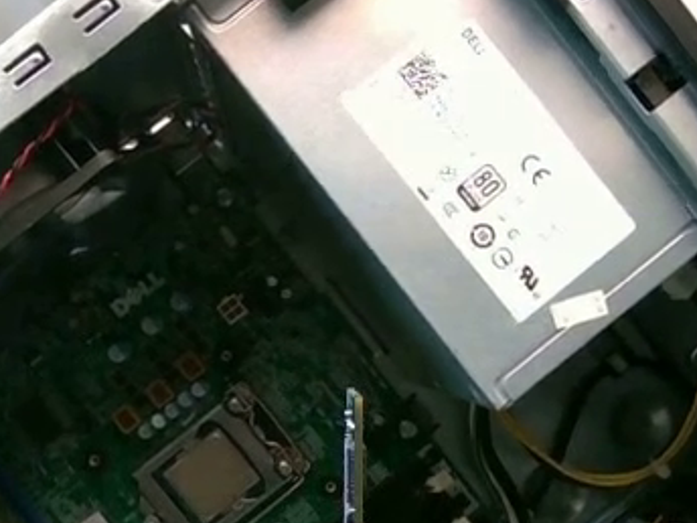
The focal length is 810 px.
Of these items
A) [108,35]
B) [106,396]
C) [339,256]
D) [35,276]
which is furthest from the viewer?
[106,396]

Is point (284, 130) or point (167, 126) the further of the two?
point (167, 126)

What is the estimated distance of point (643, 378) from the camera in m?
0.378

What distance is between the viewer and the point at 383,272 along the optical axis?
228 millimetres

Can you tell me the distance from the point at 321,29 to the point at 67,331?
19.3cm

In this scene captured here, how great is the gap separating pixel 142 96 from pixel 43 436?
6.59 inches

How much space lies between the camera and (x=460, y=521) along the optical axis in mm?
335

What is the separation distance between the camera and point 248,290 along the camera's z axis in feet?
1.172

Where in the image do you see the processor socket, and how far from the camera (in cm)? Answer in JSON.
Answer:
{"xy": [203, 481], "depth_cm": 34.1}

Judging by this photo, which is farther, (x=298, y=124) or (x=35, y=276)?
(x=35, y=276)

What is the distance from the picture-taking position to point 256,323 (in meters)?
0.356

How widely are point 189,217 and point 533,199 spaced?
180 millimetres

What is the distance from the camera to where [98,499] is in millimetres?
342

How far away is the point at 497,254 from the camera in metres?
0.223

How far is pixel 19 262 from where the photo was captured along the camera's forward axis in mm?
241

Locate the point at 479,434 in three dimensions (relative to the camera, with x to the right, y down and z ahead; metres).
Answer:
(0.057, 0.076, 0.350)

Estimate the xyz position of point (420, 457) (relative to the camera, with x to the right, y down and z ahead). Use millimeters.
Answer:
(32, 87, 351)

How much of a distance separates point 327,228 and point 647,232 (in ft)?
0.333
